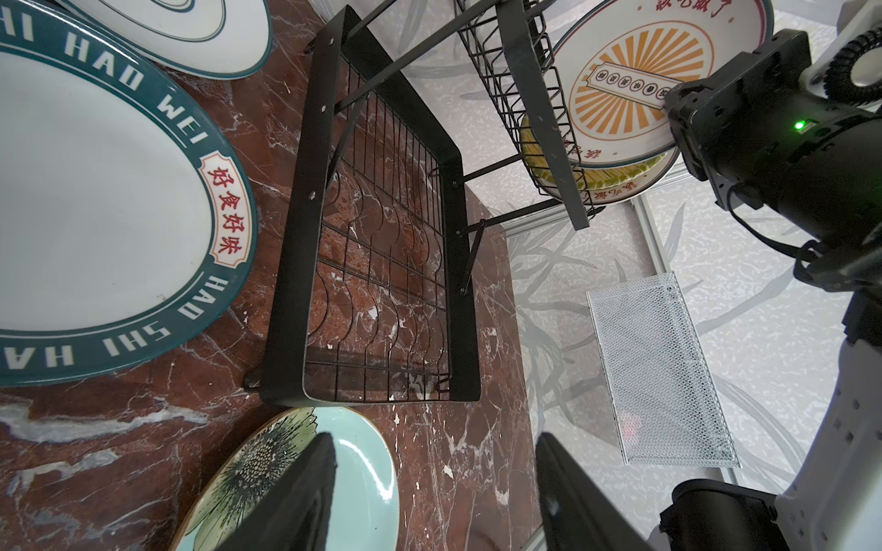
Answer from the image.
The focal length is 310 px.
Toward which side of the photo does the lettered plate at (130, 215) have to be moved to sit in line with the gripper? Return JSON.
=> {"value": "right"}
which way do i move the gripper sideways to get away from the lettered-rim plate at (102, 351)? Return JSON.
=> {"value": "right"}
Would the gripper's fingertips be short of the lettered plate at (130, 215) after a 20 cm push forward? Return JSON.
=> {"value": false}
Using the lettered-rim plate at (102, 351) as the origin, is the lettered plate at (130, 215) up or down along the image's vertical axis? Return JSON.
=> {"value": "up"}
